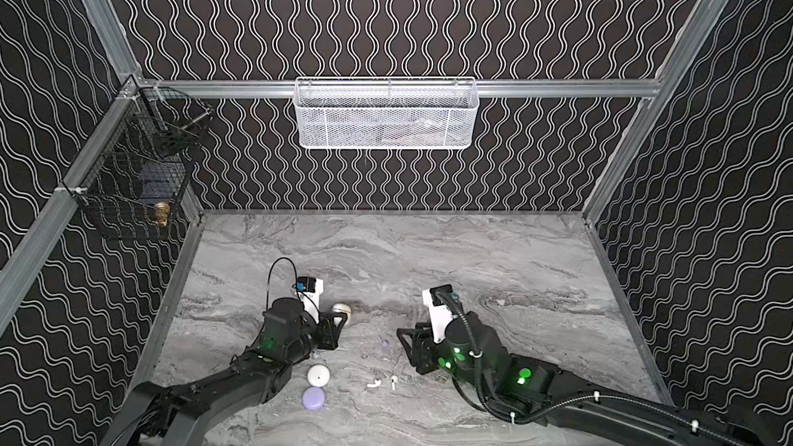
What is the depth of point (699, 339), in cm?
85.0
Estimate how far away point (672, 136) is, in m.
0.936
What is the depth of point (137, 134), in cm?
99.3
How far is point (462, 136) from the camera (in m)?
0.917
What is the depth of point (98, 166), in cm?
77.1
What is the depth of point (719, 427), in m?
0.445
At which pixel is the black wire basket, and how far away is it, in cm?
(132, 175), 95.2 cm
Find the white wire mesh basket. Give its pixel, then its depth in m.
(420, 118), 0.967 m
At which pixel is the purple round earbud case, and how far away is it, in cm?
(314, 397), 87.4 cm
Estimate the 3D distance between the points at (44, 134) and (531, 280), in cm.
107.1
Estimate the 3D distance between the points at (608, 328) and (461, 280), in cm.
36.0
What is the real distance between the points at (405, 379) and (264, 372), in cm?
37.3
